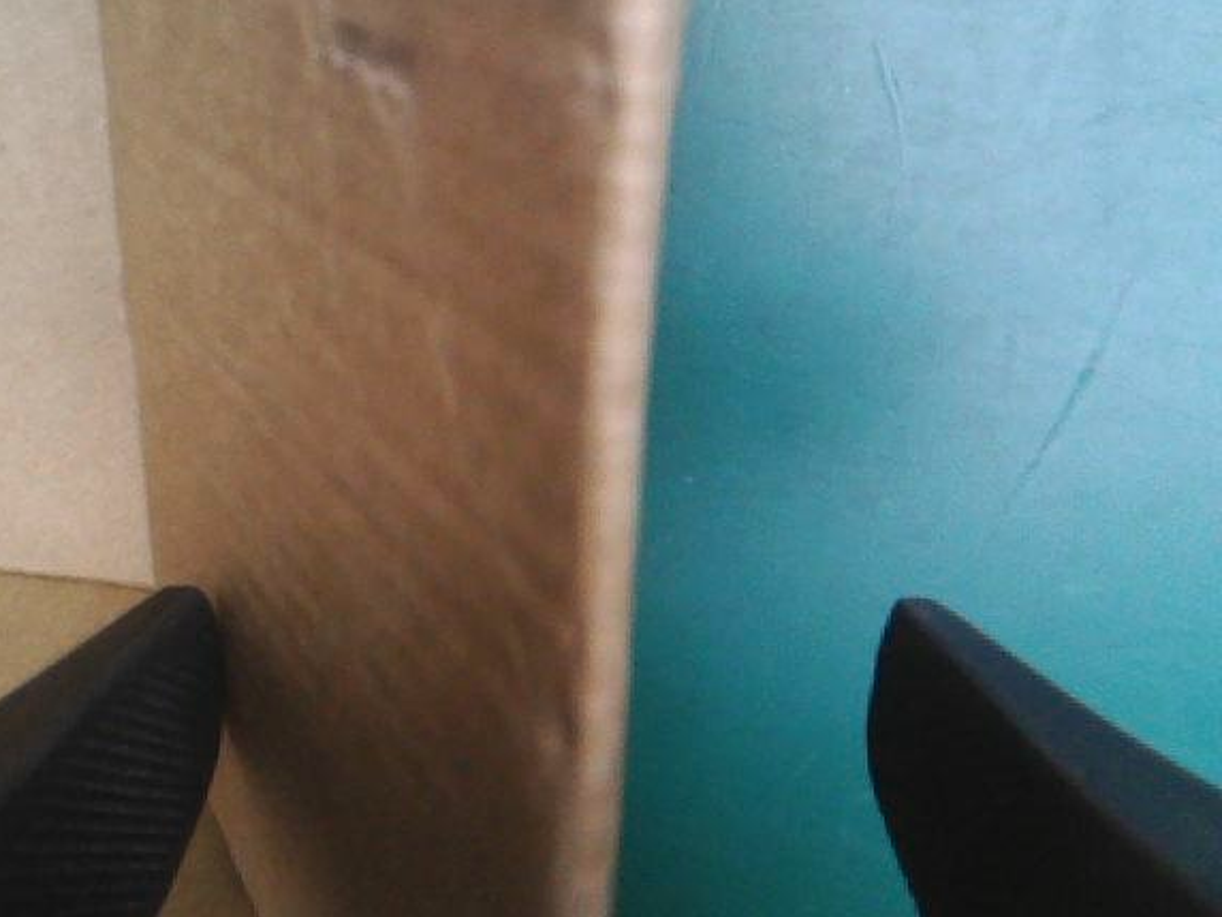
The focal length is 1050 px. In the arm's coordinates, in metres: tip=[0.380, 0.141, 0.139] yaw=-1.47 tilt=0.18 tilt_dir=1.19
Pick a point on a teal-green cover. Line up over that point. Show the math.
Teal-green cover: pixel (938, 360)
Where the gripper would land: (595, 495)
Offset right in the picture ≈ 0.051 m
Offset up in the picture ≈ 0.026 m
Picture right, in the arm's axes = (cos(yaw), sin(yaw)) = (cos(-1.47), sin(-1.47)) = (0.101, -0.995)
Picture up, in the arm's axes = (-sin(yaw), cos(yaw)) = (0.995, 0.101)
Move = offset right × picture right + offset up × picture up = 0.051 × (0.101, -0.995) + 0.026 × (0.995, 0.101) = (0.031, -0.048) m
Target = tip + move = (0.380, 0.141) + (0.031, -0.048) = (0.411, 0.093) m
Length of the move = √(0.031² + (-0.048)²) = 0.057 m
Lined up to begin with (within 0.02 m)? 0.057 ≥ 0.02, so no
